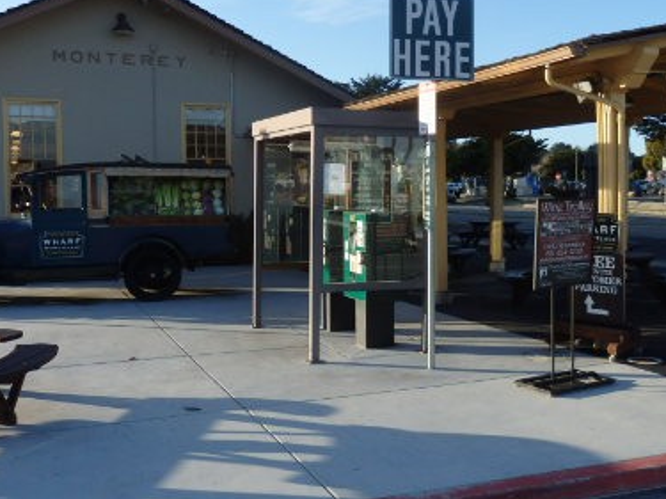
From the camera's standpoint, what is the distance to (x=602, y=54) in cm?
765

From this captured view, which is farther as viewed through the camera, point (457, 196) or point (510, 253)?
point (457, 196)

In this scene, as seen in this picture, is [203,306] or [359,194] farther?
[203,306]

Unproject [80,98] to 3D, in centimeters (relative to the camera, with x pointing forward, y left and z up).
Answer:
(1672, 490, 295)

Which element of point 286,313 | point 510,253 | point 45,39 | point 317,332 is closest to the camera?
point 317,332

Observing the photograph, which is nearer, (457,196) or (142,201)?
(142,201)

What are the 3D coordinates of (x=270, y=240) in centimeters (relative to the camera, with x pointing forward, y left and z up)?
(1029, 74, 11)

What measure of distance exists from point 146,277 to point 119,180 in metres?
1.46

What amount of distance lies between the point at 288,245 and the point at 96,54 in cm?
864

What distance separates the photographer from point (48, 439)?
5.99 metres

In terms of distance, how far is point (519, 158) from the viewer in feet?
198

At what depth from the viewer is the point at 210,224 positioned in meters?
12.7

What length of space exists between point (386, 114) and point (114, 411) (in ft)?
11.8

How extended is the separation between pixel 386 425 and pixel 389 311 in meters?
2.81

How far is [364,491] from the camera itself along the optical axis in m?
4.92

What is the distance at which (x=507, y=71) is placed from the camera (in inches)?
345

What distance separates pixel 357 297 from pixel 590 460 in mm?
3890

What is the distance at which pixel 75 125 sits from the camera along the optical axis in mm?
16702

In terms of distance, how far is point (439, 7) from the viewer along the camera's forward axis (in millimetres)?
7474

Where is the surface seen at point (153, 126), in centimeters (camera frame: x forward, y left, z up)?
(1717, 359, 247)

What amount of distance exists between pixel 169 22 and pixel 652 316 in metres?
11.3

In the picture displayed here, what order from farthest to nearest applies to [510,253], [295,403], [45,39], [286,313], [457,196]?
[457,196] → [510,253] → [45,39] → [286,313] → [295,403]

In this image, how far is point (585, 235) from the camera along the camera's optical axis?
7418 mm
